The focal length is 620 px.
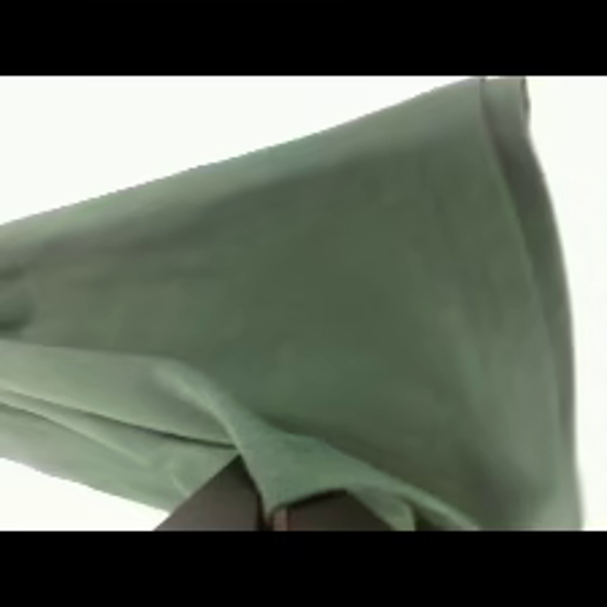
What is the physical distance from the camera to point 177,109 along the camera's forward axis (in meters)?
0.26

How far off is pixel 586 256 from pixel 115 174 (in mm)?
213

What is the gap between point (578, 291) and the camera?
17.7 cm

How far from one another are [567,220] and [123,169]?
20.0 centimetres

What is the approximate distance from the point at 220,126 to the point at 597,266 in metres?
0.15

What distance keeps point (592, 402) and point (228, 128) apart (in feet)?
0.53

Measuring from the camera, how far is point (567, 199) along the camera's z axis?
17.2cm

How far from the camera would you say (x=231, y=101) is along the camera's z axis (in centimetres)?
23.9

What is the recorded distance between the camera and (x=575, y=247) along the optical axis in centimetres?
17.5

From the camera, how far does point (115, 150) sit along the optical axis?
295 millimetres

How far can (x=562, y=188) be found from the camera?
0.565 feet

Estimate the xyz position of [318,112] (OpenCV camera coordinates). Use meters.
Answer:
(0.019, -0.078, 0.214)

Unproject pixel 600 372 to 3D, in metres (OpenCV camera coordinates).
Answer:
(0.097, 0.010, 0.180)

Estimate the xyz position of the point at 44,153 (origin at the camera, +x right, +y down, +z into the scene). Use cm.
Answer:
(-11.8, -10.0, 33.6)

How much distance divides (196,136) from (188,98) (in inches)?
0.60

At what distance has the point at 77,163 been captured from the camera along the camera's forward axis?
1.046 ft

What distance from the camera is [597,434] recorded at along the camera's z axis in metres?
0.19
